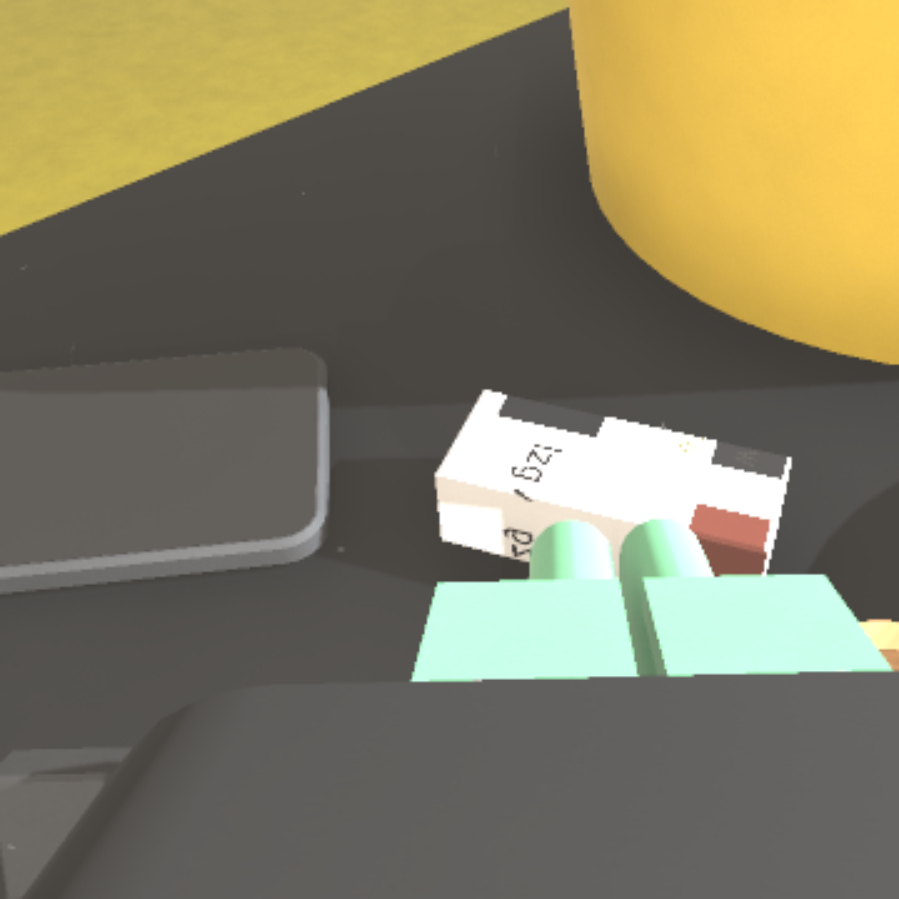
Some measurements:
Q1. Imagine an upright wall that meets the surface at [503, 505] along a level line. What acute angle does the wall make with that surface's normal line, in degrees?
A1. 90°

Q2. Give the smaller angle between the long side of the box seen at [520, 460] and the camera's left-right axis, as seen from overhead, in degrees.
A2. 22°

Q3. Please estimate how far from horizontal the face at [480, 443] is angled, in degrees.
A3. 0°

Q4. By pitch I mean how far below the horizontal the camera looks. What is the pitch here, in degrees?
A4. 44°

